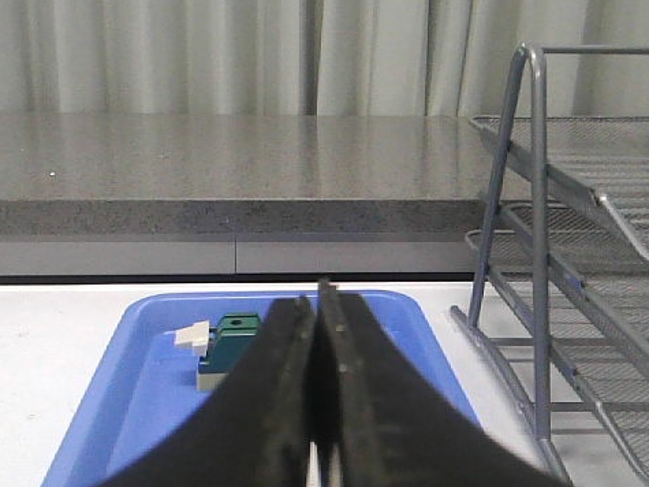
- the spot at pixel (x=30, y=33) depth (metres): 1.194
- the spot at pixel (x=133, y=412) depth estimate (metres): 0.504
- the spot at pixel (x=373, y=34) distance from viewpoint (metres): 1.199
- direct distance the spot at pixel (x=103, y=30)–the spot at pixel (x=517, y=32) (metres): 0.774
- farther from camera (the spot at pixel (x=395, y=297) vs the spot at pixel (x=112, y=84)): spot at pixel (x=112, y=84)
